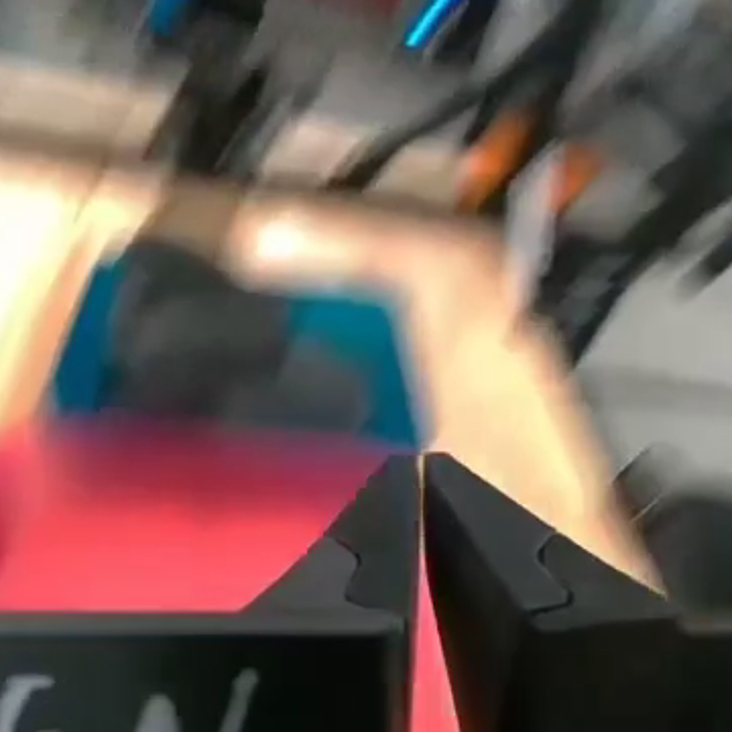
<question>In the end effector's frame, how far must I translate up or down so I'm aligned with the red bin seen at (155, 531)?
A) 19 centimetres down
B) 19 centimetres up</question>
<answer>A)</answer>
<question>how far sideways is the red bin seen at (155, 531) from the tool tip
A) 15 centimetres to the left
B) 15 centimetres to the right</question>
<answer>A)</answer>
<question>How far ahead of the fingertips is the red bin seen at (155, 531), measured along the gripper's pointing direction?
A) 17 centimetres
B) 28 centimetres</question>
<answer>B)</answer>
